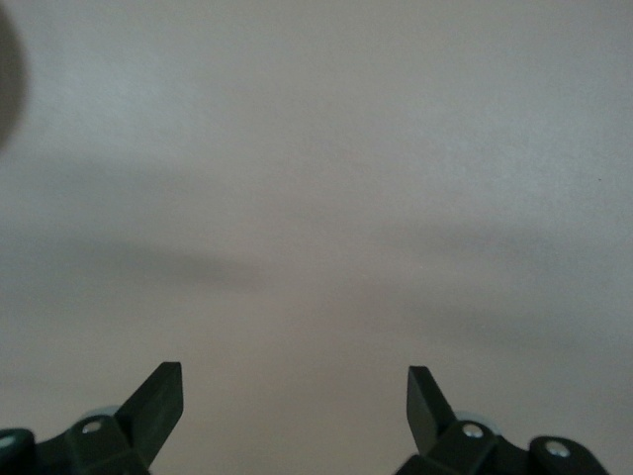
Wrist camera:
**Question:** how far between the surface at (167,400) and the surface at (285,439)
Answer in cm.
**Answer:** 33.0 cm

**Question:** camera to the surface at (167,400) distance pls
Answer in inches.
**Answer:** 5.4 in

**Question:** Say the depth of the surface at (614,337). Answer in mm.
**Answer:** 406 mm

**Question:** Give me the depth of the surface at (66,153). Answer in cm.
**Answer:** 36.3 cm

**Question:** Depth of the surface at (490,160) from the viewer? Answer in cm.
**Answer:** 37.0 cm

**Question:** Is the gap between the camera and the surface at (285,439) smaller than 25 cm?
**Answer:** no

